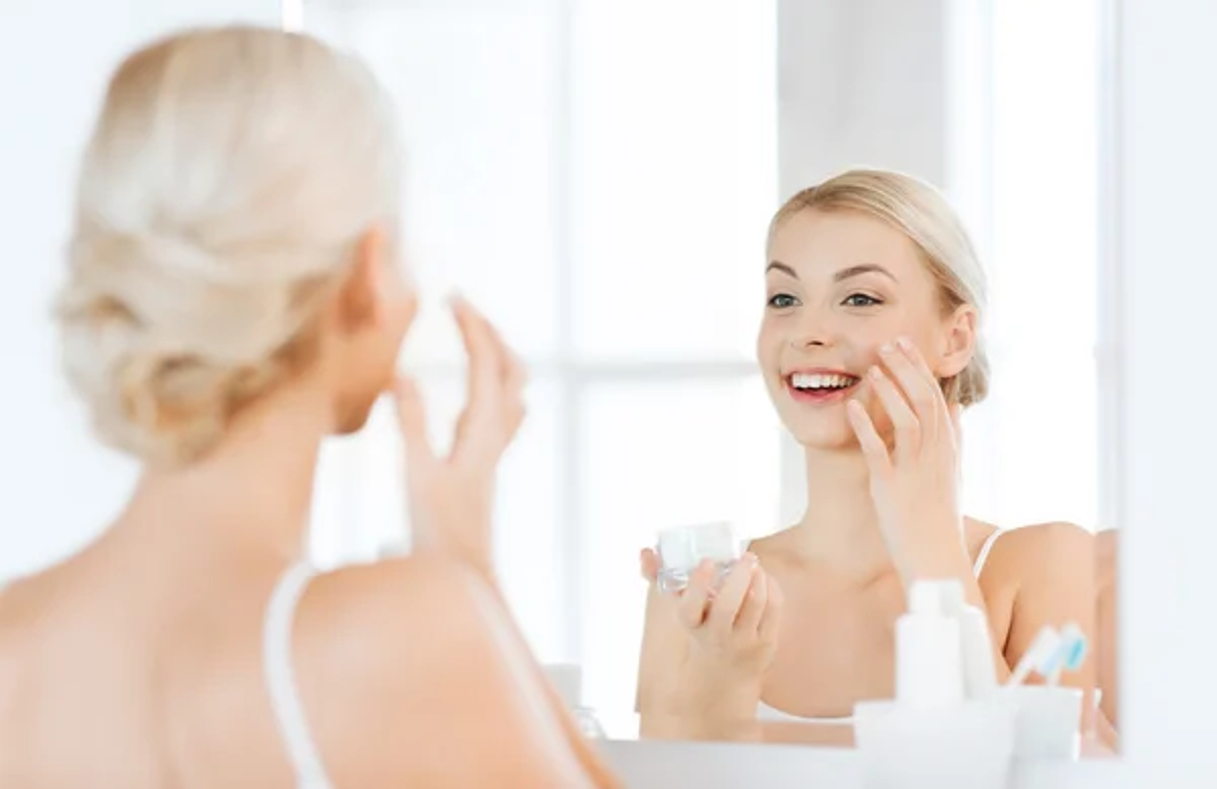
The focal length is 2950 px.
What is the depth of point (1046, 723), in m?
2.101
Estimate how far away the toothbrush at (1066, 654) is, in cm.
209.9
